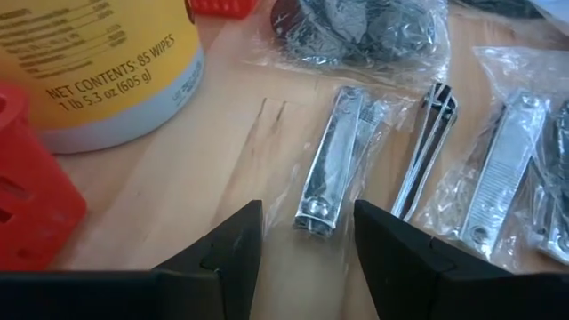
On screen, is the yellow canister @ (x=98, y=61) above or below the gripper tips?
In the image, the yellow canister @ (x=98, y=61) is above the gripper tips.
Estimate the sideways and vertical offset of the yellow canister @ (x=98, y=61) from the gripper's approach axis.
It's 7.9 cm to the left and 5.5 cm up in the gripper's frame.
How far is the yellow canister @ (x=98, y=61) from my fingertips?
Around 9.7 cm to the yellow canister @ (x=98, y=61).
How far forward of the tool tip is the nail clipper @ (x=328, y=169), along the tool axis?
1.5 cm in the pointing direction.
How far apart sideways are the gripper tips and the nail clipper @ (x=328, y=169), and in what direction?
0.7 cm to the right or so.
